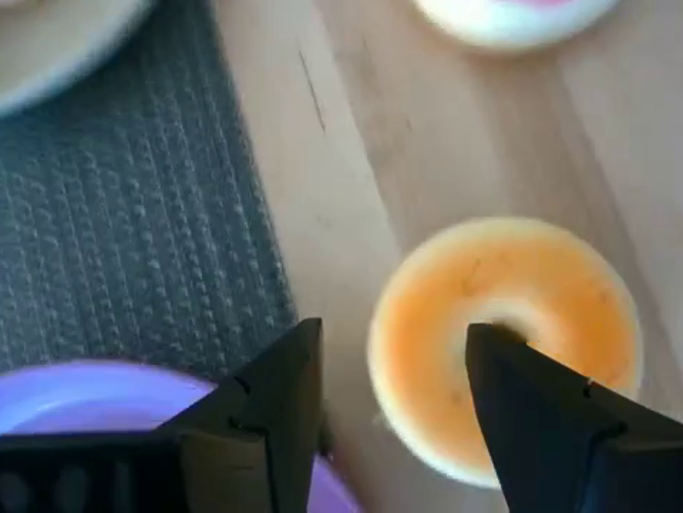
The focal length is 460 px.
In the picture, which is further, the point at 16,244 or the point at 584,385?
the point at 16,244

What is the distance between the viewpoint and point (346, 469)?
0.17 m

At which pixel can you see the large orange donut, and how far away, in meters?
(571, 305), 0.140 meters

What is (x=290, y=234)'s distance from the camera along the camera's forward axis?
0.582ft

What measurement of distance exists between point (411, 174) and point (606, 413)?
12.6 cm

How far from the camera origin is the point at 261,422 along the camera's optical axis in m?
0.06

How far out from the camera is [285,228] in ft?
0.58

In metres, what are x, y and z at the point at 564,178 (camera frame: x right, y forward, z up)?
(0.086, 0.174, 0.030)

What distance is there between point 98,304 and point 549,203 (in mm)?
177

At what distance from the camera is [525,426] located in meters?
0.08

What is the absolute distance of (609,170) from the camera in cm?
17.3

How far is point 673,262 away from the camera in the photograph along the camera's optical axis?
16.9 cm

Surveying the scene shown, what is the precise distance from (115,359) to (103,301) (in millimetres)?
23

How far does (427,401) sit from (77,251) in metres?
0.14

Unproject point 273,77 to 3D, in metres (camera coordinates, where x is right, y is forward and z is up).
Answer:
(-0.027, 0.183, 0.070)

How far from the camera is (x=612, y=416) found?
0.205ft

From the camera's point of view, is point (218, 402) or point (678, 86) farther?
point (678, 86)
